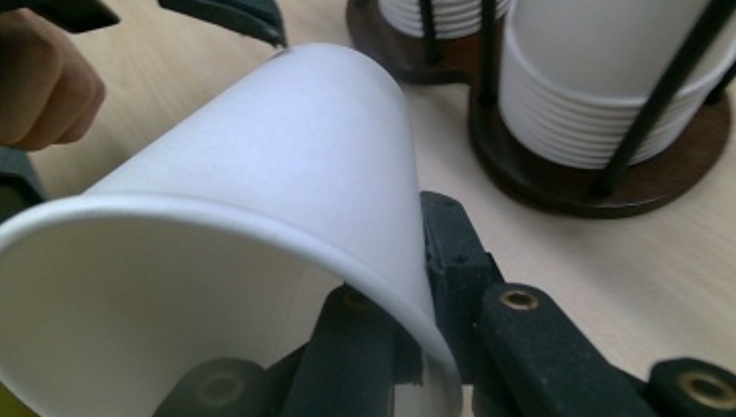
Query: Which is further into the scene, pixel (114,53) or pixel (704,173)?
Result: Pixel (114,53) is deeper.
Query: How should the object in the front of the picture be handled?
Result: Grip it lightly so its thin wall doesn't get crushed or bent.
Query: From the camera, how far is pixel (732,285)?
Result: Around 161 millimetres.
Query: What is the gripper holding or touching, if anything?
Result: The gripper is holding a white cup by its side, near the rim.
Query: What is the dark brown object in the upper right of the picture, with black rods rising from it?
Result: The base of a holder
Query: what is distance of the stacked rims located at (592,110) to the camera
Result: Roughly 147 millimetres from the viewpoint.
